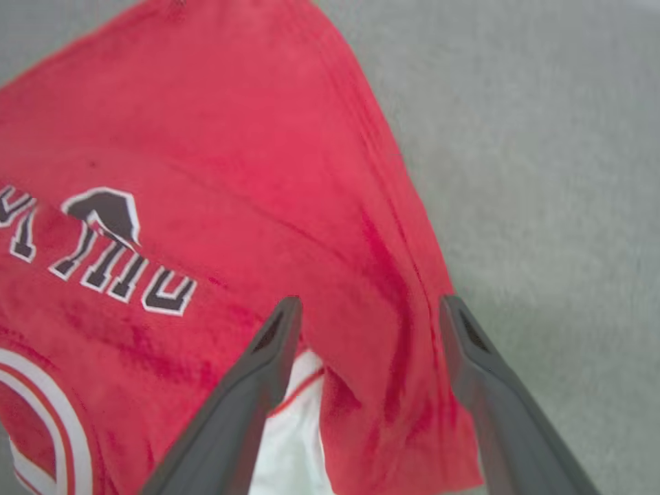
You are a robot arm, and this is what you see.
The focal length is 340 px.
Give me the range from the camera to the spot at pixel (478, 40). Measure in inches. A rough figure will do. Around 8in.
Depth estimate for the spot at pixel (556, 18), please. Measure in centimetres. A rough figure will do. About 22cm.
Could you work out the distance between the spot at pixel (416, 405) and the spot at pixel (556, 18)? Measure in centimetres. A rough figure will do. I'd say 27cm.
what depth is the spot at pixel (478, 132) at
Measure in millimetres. Approximately 192mm.
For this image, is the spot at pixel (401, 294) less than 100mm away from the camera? no
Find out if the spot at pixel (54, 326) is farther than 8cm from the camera yes
